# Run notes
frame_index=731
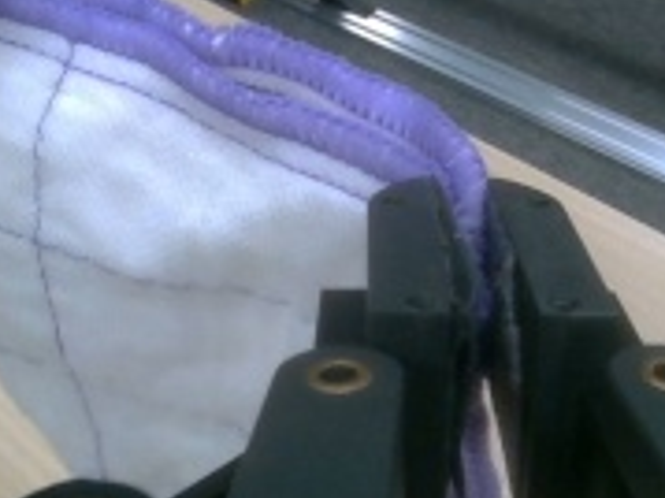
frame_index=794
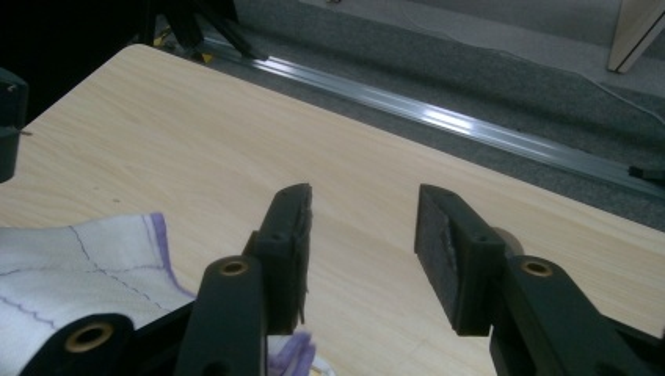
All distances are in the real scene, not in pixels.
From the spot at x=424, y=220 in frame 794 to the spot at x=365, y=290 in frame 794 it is 0.21 m.
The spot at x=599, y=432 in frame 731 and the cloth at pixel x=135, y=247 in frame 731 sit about 0.08 m from each other.
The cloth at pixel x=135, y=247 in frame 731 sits 0.12 m from the camera.
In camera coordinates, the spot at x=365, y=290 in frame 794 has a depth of 0.29 m.
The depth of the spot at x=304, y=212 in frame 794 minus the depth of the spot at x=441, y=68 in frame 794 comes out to -1.24 m.
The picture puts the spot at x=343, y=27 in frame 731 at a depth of 1.53 m.
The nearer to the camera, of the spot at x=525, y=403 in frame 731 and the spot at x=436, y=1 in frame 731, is the spot at x=525, y=403 in frame 731.
